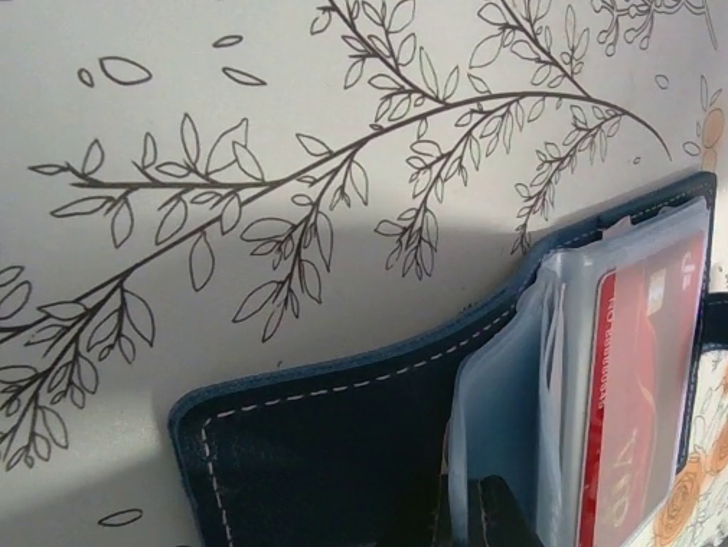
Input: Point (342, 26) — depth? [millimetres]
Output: It's roughly 87 millimetres from the lens.
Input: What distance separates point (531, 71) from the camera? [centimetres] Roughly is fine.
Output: The camera is 11 centimetres from point (531, 71).
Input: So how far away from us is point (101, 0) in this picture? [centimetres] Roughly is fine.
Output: Close to 7 centimetres.
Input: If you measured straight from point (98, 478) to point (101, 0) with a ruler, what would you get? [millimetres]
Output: Around 56 millimetres, point to point.
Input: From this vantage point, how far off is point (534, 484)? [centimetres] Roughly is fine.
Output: About 13 centimetres.
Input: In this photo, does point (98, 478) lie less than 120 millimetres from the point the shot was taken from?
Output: Yes
